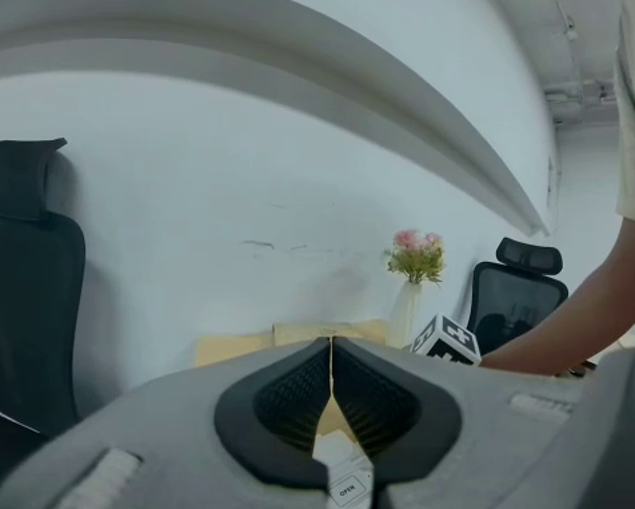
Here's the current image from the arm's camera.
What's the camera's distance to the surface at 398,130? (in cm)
56.1 cm
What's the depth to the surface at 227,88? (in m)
0.362 m
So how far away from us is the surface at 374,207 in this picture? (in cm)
59.6 cm
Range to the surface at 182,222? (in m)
0.408 m
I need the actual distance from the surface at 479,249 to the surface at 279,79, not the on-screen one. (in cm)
126.2 cm
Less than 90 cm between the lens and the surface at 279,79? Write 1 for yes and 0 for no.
1
